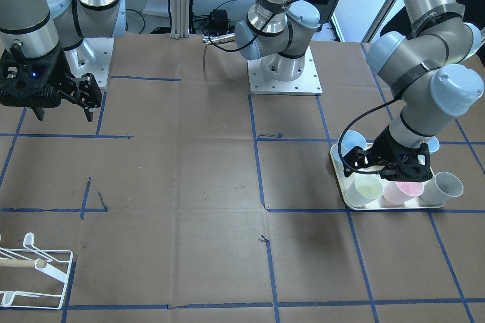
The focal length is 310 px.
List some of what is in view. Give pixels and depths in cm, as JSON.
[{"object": "white wire cup rack", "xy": [27, 276], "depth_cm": 74.7}, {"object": "aluminium frame post", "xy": [180, 8], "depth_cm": 108.8}, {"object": "grey cup", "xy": [445, 186], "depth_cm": 87.9}]
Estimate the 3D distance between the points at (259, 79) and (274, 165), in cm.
33.7
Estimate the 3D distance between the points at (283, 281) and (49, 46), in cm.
70.2
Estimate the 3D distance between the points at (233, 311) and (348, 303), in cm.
28.2
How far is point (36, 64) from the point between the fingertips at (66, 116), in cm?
16.3
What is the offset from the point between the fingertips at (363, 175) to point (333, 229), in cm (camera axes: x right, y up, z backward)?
-4.6, -15.1, -6.7
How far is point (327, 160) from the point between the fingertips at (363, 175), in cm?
17.9
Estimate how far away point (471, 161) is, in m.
0.985
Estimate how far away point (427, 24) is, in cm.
60.4
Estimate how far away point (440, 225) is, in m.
0.870
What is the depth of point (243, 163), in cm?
94.0
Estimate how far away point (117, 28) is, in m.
0.943
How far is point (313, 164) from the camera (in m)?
0.947
